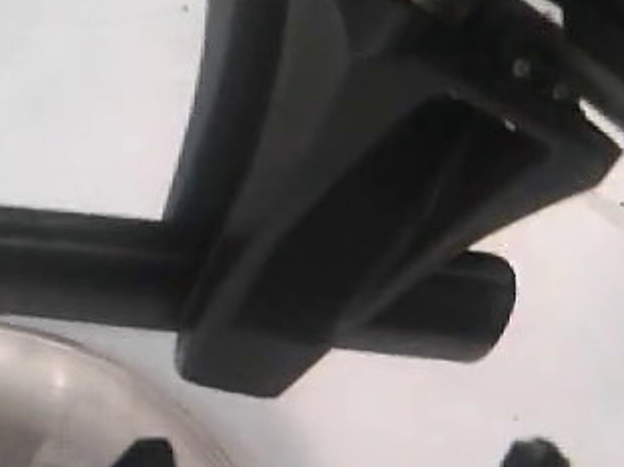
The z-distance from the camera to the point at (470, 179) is 133mm.
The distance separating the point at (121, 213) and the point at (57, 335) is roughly 67mm.
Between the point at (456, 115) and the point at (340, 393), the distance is 204mm.
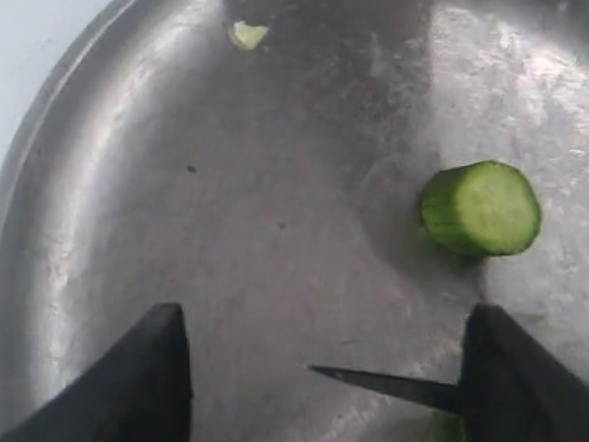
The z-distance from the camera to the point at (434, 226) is 206mm.
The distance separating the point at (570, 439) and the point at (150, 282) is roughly 118mm.
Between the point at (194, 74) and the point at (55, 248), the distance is 61mm.
